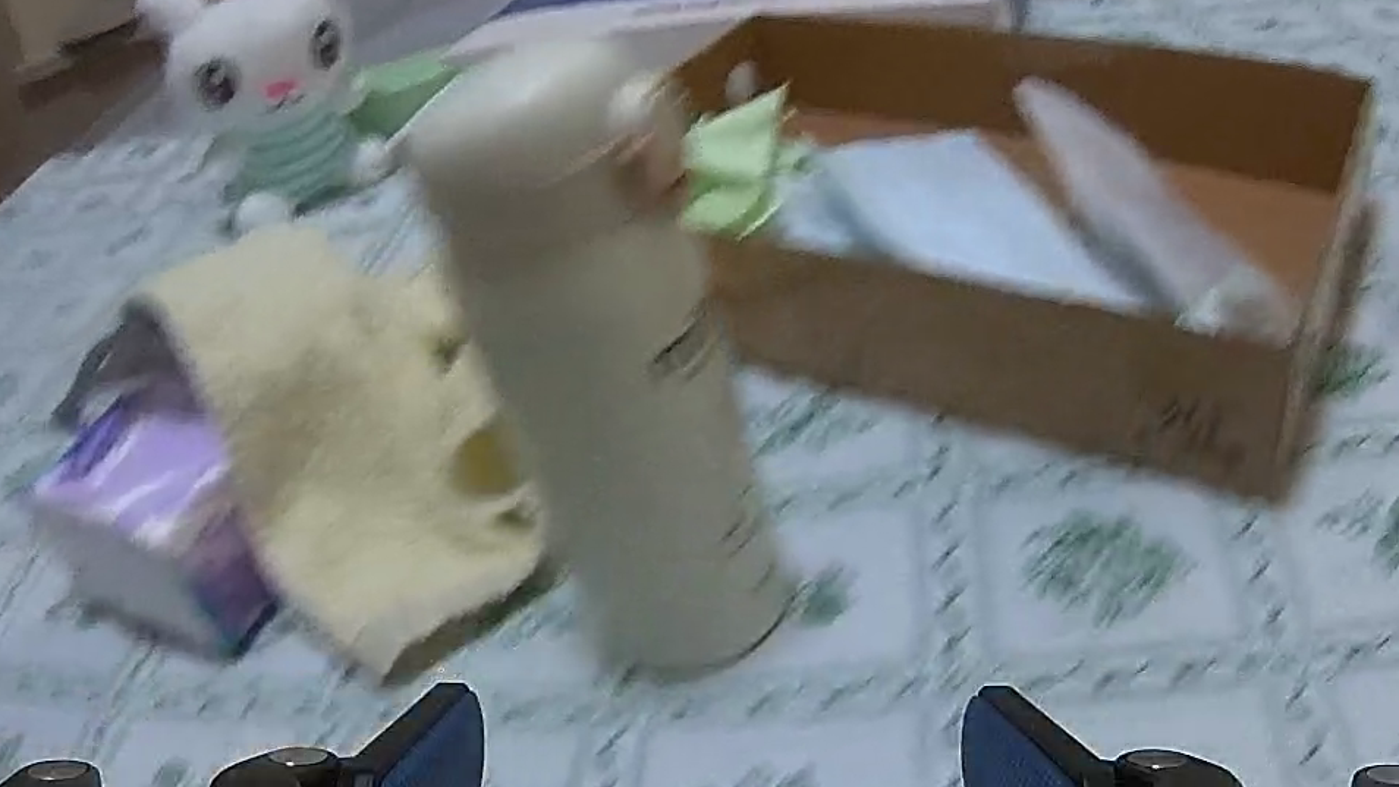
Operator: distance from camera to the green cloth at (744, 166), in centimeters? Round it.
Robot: ~44 centimeters
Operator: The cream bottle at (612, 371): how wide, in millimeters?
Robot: ~61 millimeters
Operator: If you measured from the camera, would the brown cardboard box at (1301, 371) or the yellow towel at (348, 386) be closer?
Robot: The brown cardboard box
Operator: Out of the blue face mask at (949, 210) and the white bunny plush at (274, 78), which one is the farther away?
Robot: The white bunny plush
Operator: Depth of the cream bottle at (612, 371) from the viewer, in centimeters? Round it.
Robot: ~27 centimeters
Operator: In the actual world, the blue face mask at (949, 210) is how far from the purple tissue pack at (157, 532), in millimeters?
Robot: ~330 millimeters
